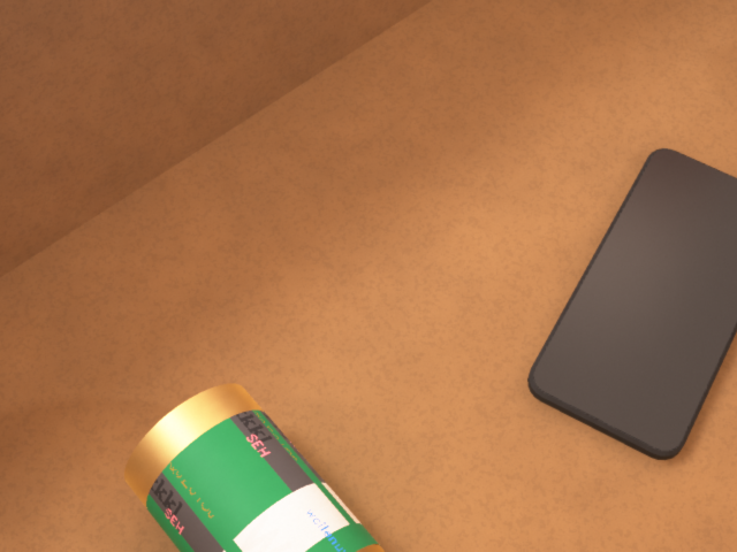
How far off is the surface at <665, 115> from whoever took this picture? Close to 0.585 m.
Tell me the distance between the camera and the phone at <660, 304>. The camera is 0.523 m from the phone at <660, 304>.
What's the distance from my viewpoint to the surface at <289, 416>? The depth is 0.506 m.
